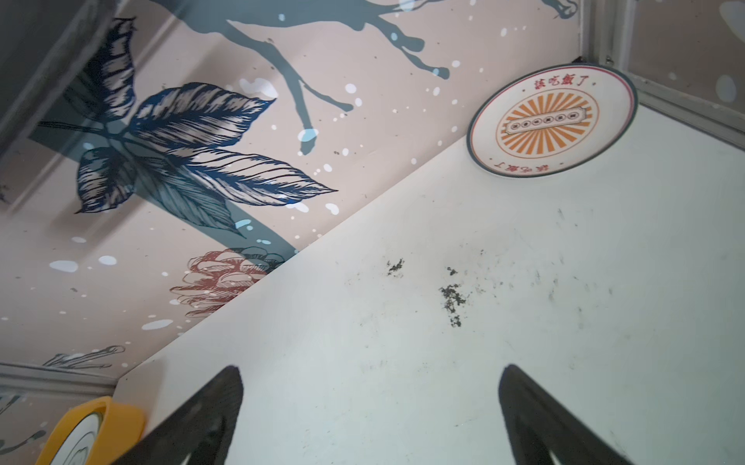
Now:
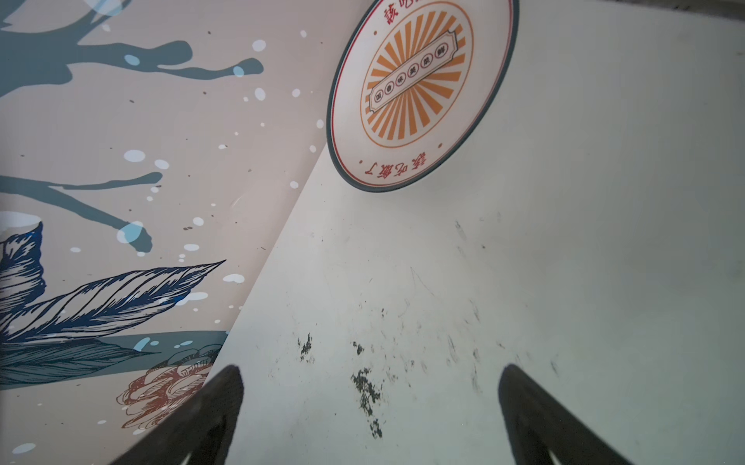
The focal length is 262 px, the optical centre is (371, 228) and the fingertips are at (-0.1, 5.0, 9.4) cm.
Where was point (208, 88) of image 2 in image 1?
[415, 73]
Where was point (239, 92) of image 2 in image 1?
[427, 84]
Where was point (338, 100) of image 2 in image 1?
[481, 118]
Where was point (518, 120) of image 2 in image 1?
[619, 166]
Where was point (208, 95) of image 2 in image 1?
[411, 77]
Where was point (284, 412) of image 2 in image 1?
[358, 308]
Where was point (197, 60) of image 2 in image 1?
[421, 54]
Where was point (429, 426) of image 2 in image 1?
[506, 320]
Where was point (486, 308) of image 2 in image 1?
[572, 258]
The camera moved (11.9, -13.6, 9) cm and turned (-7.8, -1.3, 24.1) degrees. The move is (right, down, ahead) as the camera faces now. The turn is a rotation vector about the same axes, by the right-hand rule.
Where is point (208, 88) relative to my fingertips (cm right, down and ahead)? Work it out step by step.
Match in image 1: (415, 73)
Lens distortion: small
Without the rotation = (415, 73) rotated by (7.8, 1.3, -24.1) degrees = (344, 14)
Disparity in x = 344 - 208 = 136 px
Pixels from centre = 344 - 371 = -27 px
Depth = (focal length · move right - pixels from centre · move ahead) / disparity = (262 · 11.9 - (-27) · 9) / 136 = (3117.8 - (-243)) / 136 = 3360.8 / 136 = 24.7 cm
Right of the camera ≈ -15.4 cm
Down from the camera ≈ -12.4 cm
Offset = (right, down, depth) - fingertips = (-15.4, -12.4, 24.7) - (-0.1, 5.0, 9.4) = (-15.3, -17.4, 15.3) cm
Between the fingers? no
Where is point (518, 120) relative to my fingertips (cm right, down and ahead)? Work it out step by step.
Match in image 1: (619, 166)
Lens distortion: small
Without the rotation = (619, 166) rotated by (7.8, 1.3, -24.1) degrees = (589, 17)
Disparity in y = 17 - 120 = -103 px
Pixels from centre = 17 - 228 = -211 px
Depth = (focal length · move down - pixels from centre · move ahead) / disparity = (262 · (-13.6) - (-211) · 9) / (-103) = (-3563.2 - (-1899)) / (-103) = -1664.2 / (-103) = 16.2 cm
Right of the camera ≈ 9.2 cm
Down from the camera ≈ -6.3 cm
Offset = (right, down, depth) - fingertips = (9.2, -6.3, 16.2) - (-0.1, 5.0, 9.4) = (9.3, -11.3, 6.8) cm
Between the fingers? no
